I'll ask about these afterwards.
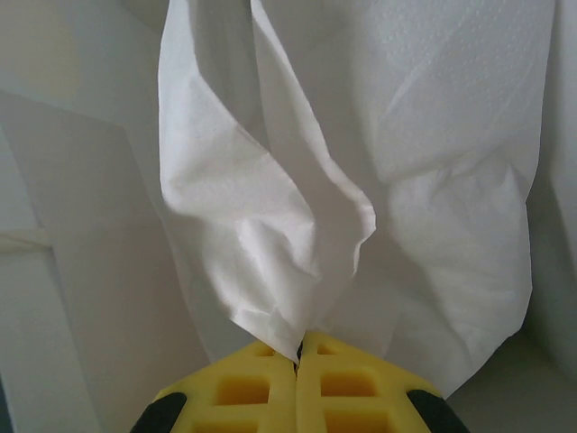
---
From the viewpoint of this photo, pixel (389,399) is 6 cm away.
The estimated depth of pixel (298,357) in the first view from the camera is 8 cm.
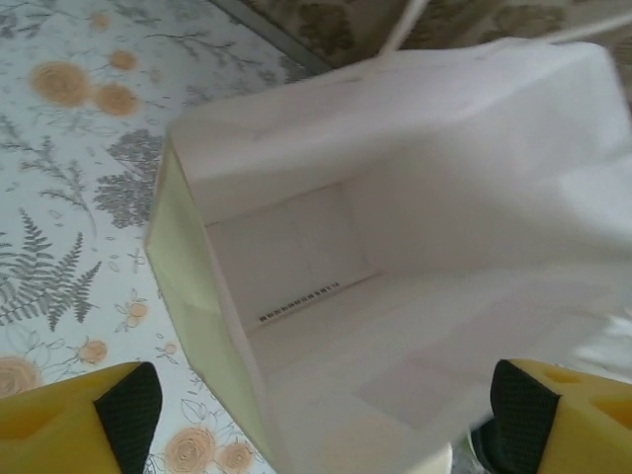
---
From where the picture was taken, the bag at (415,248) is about 36 cm away.
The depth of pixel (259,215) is 38 cm.
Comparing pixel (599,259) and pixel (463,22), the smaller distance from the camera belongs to pixel (599,259).
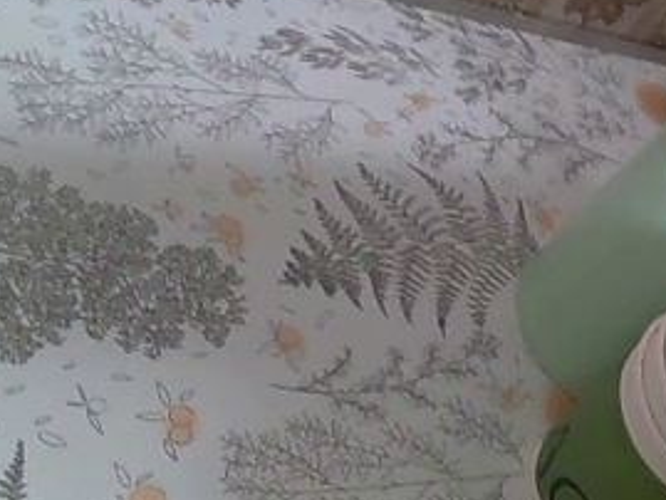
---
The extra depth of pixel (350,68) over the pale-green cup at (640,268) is 13 cm.
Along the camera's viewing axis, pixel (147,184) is 45 cm out.
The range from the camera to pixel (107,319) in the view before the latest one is 31 cm.
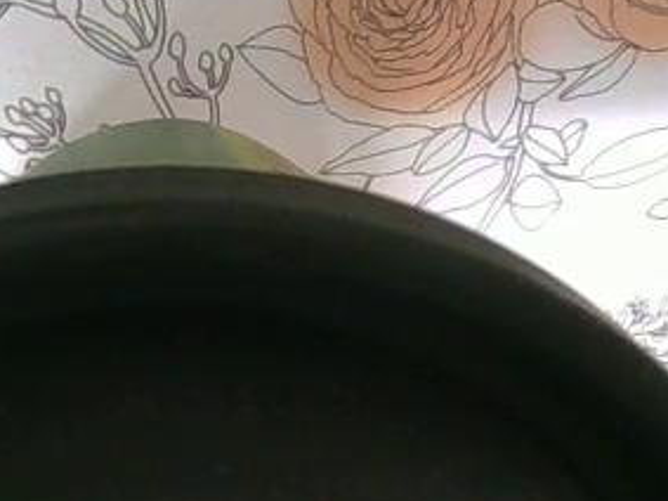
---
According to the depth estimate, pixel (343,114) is 16 cm from the camera.
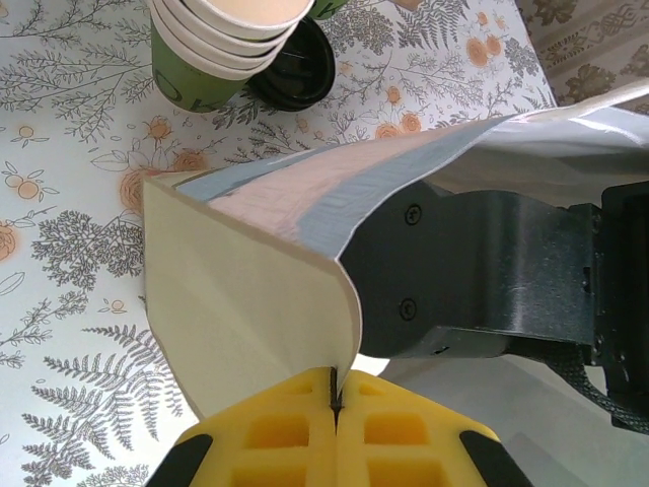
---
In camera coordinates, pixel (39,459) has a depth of 27 cm.
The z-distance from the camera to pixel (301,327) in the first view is 8 cm.
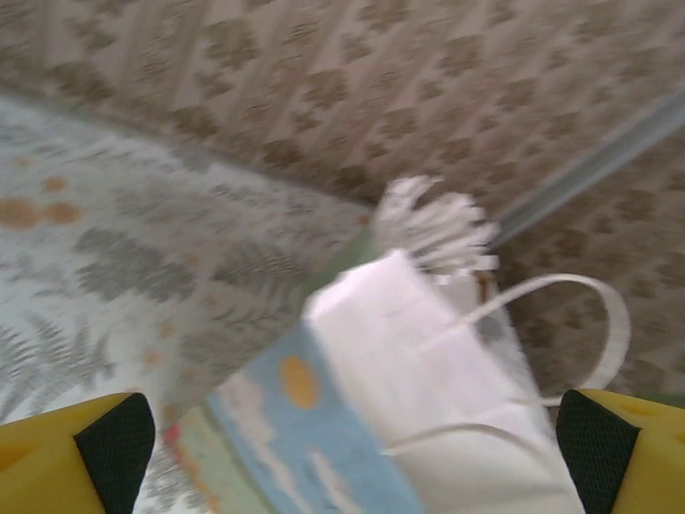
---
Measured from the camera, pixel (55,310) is 39 cm away.
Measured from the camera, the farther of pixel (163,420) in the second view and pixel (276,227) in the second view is pixel (276,227) in the second view.
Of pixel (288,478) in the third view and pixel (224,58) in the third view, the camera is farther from pixel (224,58) in the third view.
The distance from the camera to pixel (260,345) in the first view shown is 8 cm.
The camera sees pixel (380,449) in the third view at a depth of 42 cm.
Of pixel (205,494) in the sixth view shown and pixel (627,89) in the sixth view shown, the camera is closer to pixel (205,494) in the sixth view shown.
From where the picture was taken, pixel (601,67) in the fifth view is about 61 cm away.
